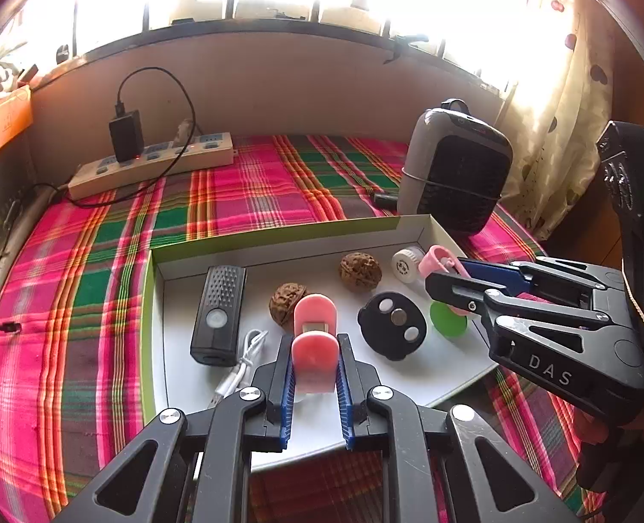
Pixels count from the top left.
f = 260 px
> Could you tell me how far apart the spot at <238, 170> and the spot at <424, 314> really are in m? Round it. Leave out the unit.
0.28
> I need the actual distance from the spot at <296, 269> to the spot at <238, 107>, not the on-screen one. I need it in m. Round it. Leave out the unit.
0.33
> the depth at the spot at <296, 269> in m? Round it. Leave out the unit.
0.21
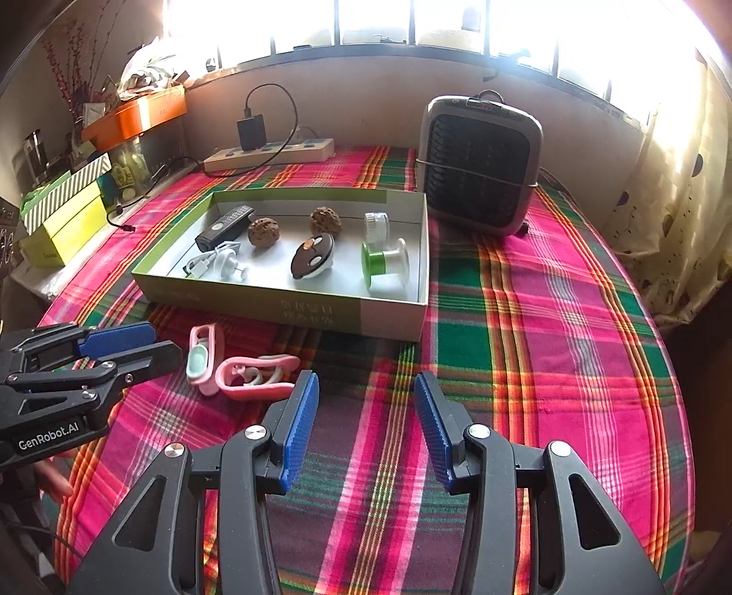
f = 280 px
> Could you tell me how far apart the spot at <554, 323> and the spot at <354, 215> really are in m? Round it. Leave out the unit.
0.21
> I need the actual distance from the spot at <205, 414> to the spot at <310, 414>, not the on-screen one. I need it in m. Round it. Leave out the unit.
0.09
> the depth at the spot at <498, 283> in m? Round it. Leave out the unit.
0.22
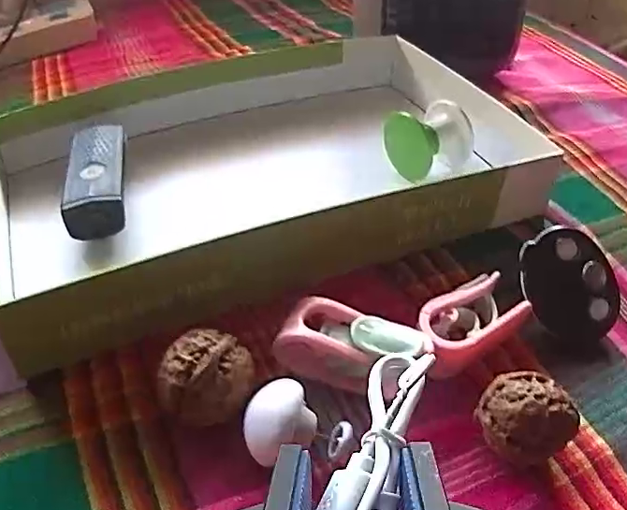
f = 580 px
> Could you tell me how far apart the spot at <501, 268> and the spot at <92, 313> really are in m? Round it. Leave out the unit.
0.16
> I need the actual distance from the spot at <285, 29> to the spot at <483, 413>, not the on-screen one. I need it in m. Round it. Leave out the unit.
0.38
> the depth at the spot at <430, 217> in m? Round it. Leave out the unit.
0.23
